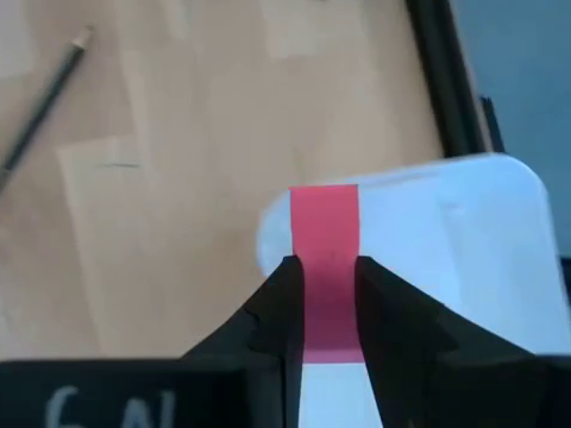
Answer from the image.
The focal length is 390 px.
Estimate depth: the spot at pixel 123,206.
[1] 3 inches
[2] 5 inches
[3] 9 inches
3
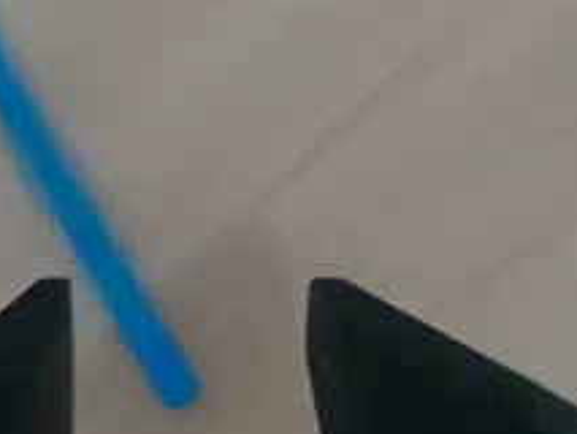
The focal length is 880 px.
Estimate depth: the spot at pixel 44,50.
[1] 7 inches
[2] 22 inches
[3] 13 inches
1
